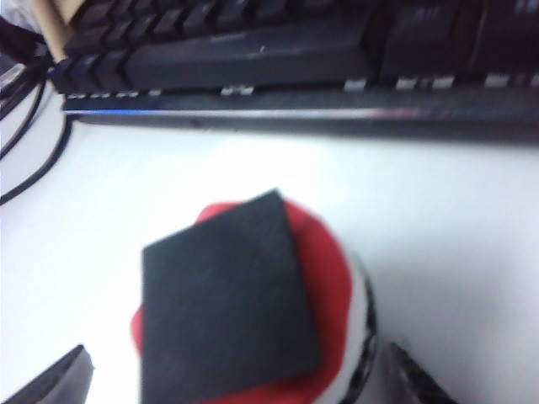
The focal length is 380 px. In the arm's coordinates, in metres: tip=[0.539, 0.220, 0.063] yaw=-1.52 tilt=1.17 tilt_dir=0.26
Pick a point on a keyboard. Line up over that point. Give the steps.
Keyboard: at (278, 59)
Where the gripper would land: (238, 349)
Gap right in the image ≈ 0.016 m
Gap up in the image ≈ 0.088 m
Image right, in the arm's axes = (cos(yaw), sin(yaw)) = (cos(-1.52), sin(-1.52)) = (0.051, -0.999)
Image up, in the arm's axes = (-sin(yaw), cos(yaw)) = (0.999, 0.051)
Move = gap right * image right + gap up * image up = 0.016 * (0.051, -0.999) + 0.088 * (0.999, 0.051) = (0.089, -0.011) m
Target = tip + move = (0.539, 0.220) + (0.089, -0.011) = (0.628, 0.209) m
Distance to move = sqrt(0.089^2 + (-0.011)^2) = 0.090 m
Lined up already (within 0.02 m)? 0.090 >= 0.02, so no
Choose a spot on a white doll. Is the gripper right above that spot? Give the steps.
White doll: at (335, 290)
Where the gripper would land: (238, 349)
Gap right in the image ≈ 0.032 m
Gap up in the image ≈ 0.004 m
Image right, in the arm's axes = (cos(yaw), sin(yaw)) = (cos(-1.52), sin(-1.52)) = (0.051, -0.999)
Image up, in the arm's axes = (-sin(yaw), cos(yaw)) = (0.999, 0.051)
Move = gap right * image right + gap up * image up = 0.032 * (0.051, -0.999) + 0.004 * (0.999, 0.051) = (0.006, -0.032) m
Target = tip + move = (0.539, 0.220) + (0.006, -0.032) = (0.545, 0.188) m
Distance to move = sqrt(0.006^2 + (-0.032)^2) = 0.033 m
Lined up (within 0.02 m)? 0.033 >= 0.02, so no
